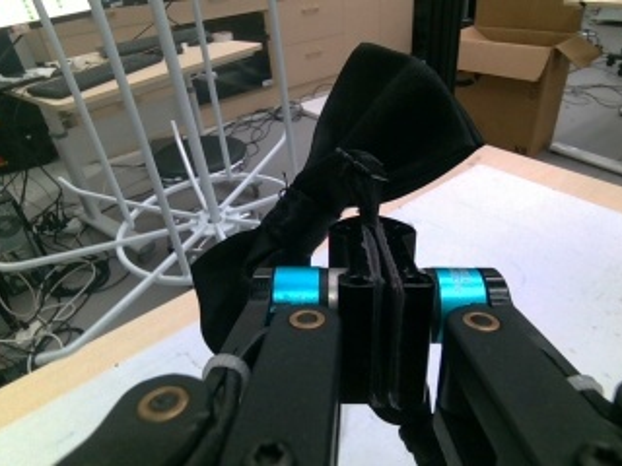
> For this image, determine the depth of the spot at pixel (479, 35). In m, please. Return JSON.
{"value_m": 2.0}
> Range to the spot at pixel (582, 311)? In m, please. Return JSON.
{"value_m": 0.4}
> What distance is the spot at pixel (601, 191) from the camera at? In m, please. Return JSON.
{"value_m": 0.6}
> The spot at pixel (558, 24) — depth? In m, please. Return JSON.
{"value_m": 1.8}
> How far does the camera sit from the spot at pixel (18, 274)? In m, please. Return JSON.
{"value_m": 1.4}
